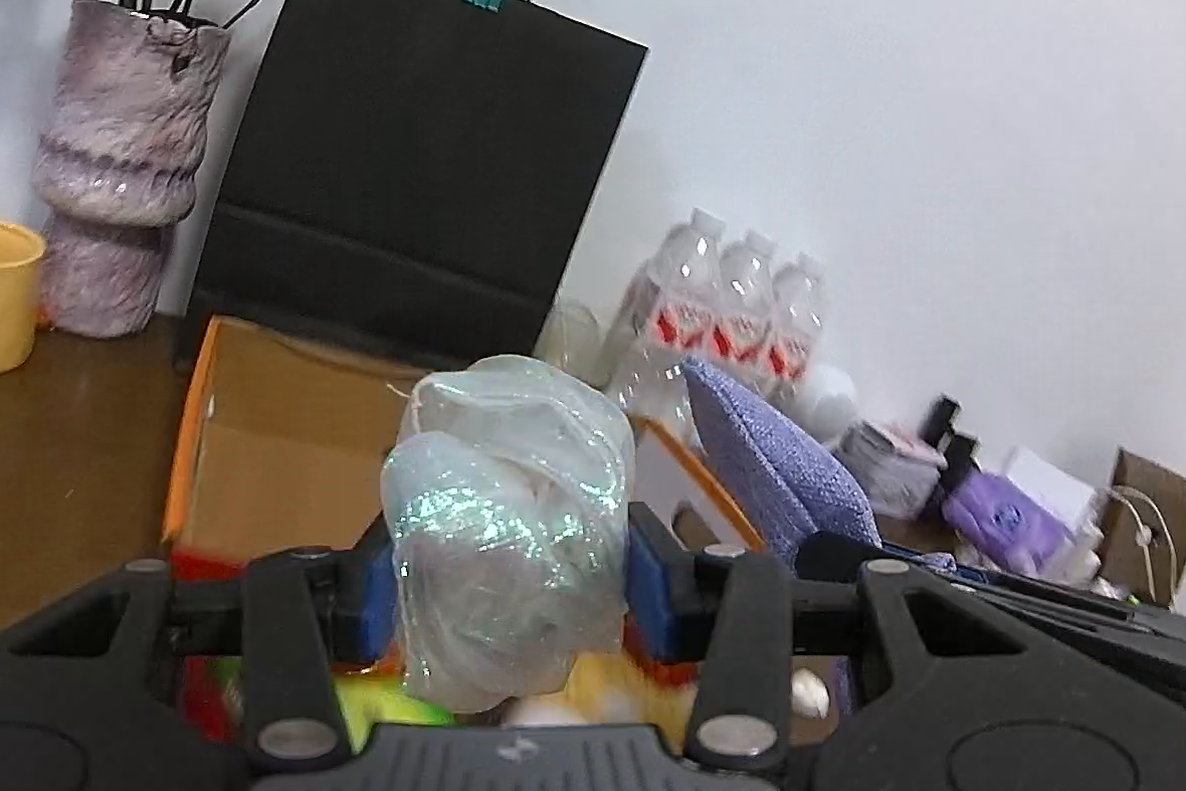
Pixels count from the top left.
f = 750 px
Input: Which would be easier to squeeze onto a nearly full shelf, the vase or the iridescent plastic bag located at (504, 484)?
Output: the iridescent plastic bag
Input: If a robot misplaced the purple pouch onto the vase's location, which direction in the image fixes it, right or left?
Output: right
Input: If a printer prints this photo starting from its bottom edge, which of the vase or the purple pouch gets printed first?
Output: the purple pouch
Input: If someone named the wrong side of the vase for the purple pouch from the camera's view, which side would the error say: right or left?
Output: left
Input: Would it be a mistake to say the iridescent plastic bag located at (504, 484) is bigger than the vase?
Output: yes
Input: If they were matching objects, which would take up more pixels in this wrist-camera shot, the vase or the purple pouch?
Output: the vase
